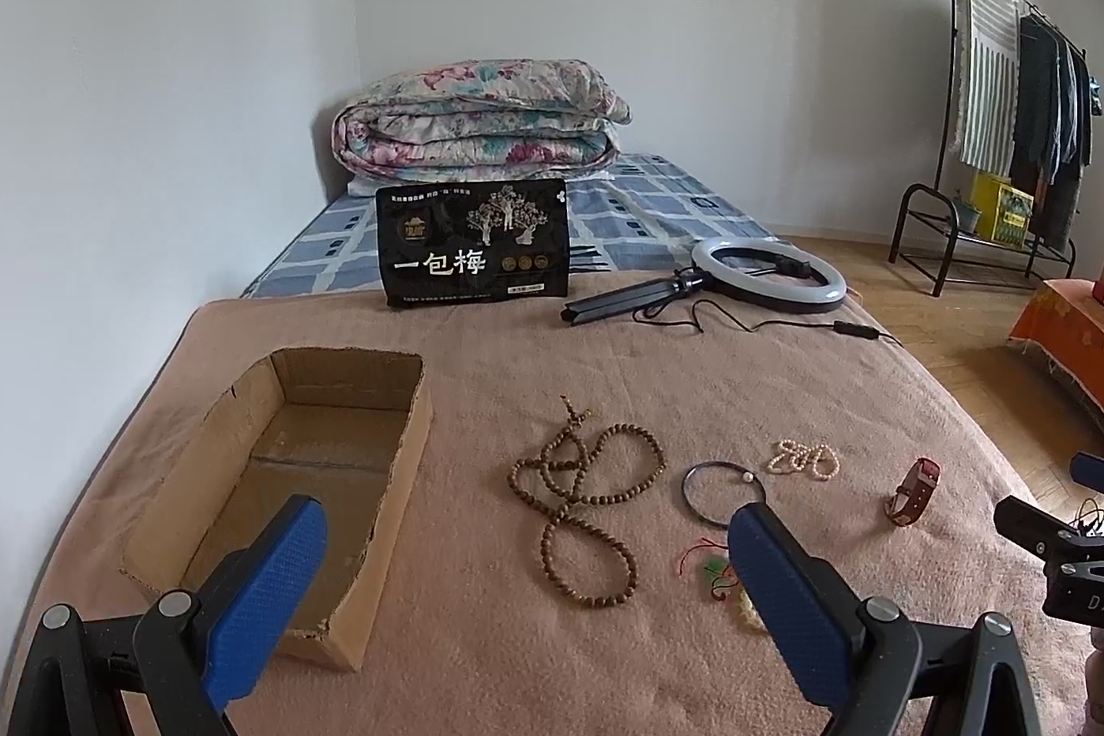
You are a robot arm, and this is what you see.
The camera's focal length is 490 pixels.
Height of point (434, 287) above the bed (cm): 3.7
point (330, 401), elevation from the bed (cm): 1.5
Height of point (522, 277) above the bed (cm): 3.7
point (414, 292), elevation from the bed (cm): 3.3
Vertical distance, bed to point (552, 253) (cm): 6.5
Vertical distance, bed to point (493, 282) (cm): 3.5
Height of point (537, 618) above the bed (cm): 0.0
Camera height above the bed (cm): 28.3
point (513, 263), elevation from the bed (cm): 5.6
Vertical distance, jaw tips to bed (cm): 18.2
